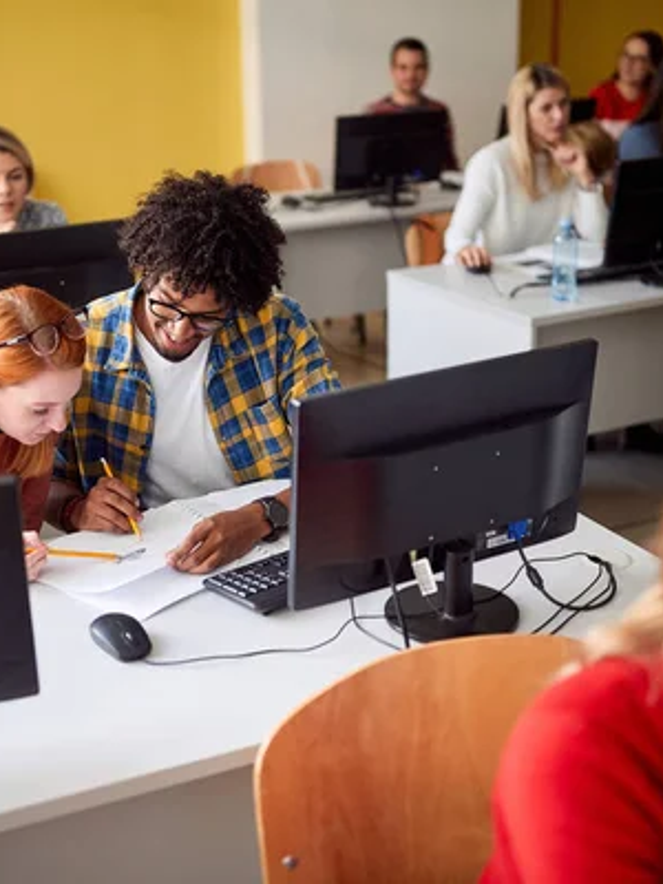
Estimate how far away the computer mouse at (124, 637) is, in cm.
167.2
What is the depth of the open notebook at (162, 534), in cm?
190.4
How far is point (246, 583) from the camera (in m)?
1.82
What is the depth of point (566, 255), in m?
3.60
